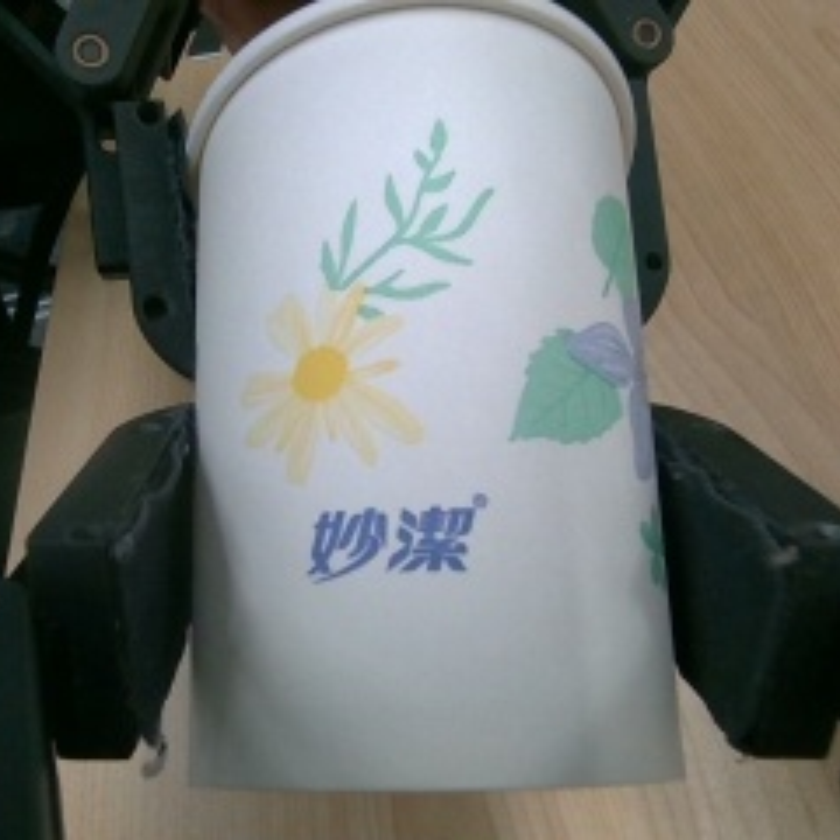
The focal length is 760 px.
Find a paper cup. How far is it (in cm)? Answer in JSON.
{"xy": [432, 649], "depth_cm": 6.7}
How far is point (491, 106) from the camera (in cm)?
7.9
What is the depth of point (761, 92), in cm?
31.1
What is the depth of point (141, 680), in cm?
7.0
